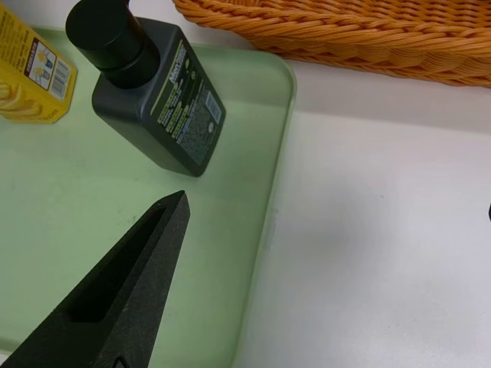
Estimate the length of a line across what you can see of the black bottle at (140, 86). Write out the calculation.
Real span: about 7.0 cm
Endpoints: (95, 112), (195, 56)
Span in pixels = sqrt((195 - 95)^2 + (112 - 56)^2) = 115 px
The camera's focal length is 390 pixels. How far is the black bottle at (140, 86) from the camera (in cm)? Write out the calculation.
Distance = focal length * real span / span in pixels = 390 * 7.0 / 115 = 23.7 cm
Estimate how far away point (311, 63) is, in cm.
33.2
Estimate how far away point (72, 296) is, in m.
0.077
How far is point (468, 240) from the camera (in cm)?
28.7
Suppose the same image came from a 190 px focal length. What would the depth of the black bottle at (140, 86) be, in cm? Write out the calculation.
Distance = focal length * real span / span in pixels = 190 * 7.0 / 115 = 11.6 cm
